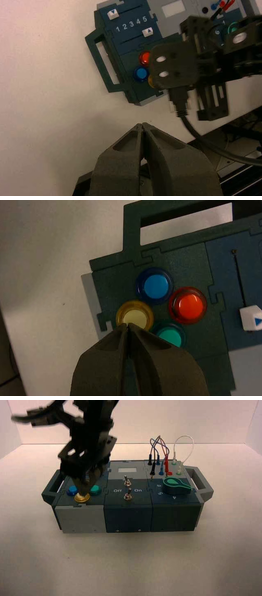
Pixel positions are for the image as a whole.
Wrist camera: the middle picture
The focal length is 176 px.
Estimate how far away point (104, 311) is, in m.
0.157
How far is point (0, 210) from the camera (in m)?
0.239
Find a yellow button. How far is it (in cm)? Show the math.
Location: (134, 315)
Edge pixels: (117, 310), (154, 317)
Apparent size = √((154 − 117)² + (317 − 310)²) = 38 px
Real size ≈ 3.2 cm
Depth = focal length × real size ÷ apparent size = 176 × 3.2 ÷ 38 = 14.8 cm
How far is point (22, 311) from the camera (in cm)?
25.3
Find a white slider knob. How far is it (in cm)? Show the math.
Location: (253, 319)
Edge pixels: (250, 305), (255, 330)
Apparent size = √((255 − 250)² + (330 − 305)²) = 25 px
Real size ≈ 2.0 cm
Depth = focal length × real size ÷ apparent size = 176 × 2.0 ÷ 25 = 14.1 cm
